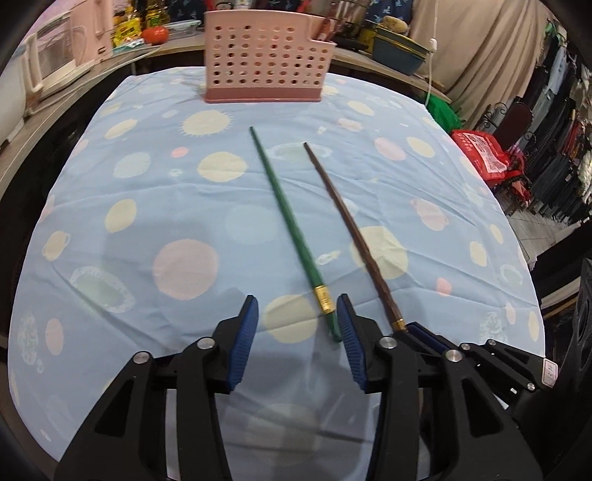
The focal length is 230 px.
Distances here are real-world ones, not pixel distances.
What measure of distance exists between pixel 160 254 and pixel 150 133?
18.1cm

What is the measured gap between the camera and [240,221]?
0.174m

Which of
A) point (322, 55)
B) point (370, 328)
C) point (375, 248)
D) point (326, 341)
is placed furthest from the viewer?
point (322, 55)

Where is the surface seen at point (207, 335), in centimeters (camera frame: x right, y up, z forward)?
(-5.5, -5.9, 12.6)

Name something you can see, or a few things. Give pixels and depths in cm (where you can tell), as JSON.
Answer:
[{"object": "green chopstick", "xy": [295, 236], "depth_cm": 17.4}, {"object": "brown chopstick", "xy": [352, 229], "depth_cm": 18.7}, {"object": "blue dotted tablecloth", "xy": [129, 207], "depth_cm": 16.2}, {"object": "teal basin", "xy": [400, 55]}, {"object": "red bag", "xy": [481, 151], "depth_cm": 73.1}, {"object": "pink perforated utensil holder", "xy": [266, 55], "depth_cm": 23.2}]

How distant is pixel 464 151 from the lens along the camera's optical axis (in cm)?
75.2

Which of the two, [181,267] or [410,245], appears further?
[410,245]

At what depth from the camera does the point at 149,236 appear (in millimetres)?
152

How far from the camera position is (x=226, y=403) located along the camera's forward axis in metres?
0.105

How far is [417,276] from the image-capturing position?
174 mm

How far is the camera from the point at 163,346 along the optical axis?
11.5 cm

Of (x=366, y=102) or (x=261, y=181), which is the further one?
(x=366, y=102)

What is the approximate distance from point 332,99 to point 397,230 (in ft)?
0.882

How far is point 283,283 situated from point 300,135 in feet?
0.599

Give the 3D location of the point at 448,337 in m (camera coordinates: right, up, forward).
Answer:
(0.130, -0.083, 0.148)

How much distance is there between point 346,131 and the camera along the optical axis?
276mm

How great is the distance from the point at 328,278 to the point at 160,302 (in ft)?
0.391

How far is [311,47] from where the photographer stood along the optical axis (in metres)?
0.235
